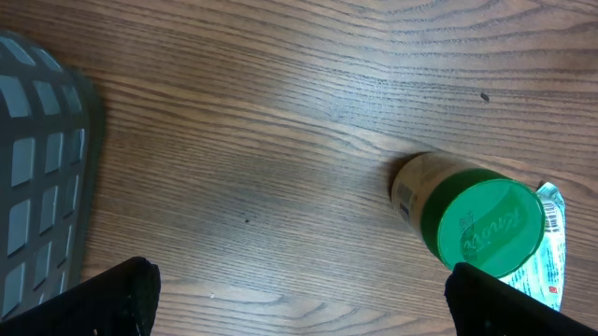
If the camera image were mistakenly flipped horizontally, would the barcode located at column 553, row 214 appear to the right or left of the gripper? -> Left
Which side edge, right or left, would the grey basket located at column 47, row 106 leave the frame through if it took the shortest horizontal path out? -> Left
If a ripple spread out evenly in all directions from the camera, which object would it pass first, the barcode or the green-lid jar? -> The green-lid jar
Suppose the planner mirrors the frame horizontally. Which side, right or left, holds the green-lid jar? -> Left
